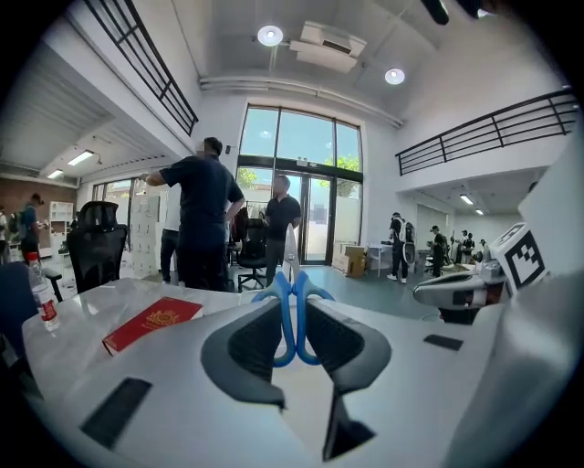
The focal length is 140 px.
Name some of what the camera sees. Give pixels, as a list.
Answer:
- scissors (288, 315)

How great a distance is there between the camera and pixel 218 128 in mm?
2577

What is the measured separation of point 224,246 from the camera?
41.97 inches

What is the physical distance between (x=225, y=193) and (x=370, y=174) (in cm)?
376.3

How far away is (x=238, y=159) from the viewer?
9.584 ft

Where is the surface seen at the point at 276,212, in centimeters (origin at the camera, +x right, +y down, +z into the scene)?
(-19.4, -26.5, 169.5)

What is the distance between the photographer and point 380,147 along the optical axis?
334.5 centimetres

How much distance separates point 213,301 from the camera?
1.585ft

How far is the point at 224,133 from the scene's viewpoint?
8.614 ft

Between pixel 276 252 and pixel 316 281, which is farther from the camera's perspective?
pixel 316 281

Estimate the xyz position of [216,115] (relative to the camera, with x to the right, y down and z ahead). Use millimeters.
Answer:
(-1872, -2924, 2530)

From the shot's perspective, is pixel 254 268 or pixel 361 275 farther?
pixel 361 275

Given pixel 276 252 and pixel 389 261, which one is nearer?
pixel 276 252

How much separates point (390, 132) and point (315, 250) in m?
4.66

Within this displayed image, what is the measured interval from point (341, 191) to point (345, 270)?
6.761 feet

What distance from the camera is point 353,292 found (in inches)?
81.89

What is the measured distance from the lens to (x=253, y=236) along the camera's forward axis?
2562 millimetres

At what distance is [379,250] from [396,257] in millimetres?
425
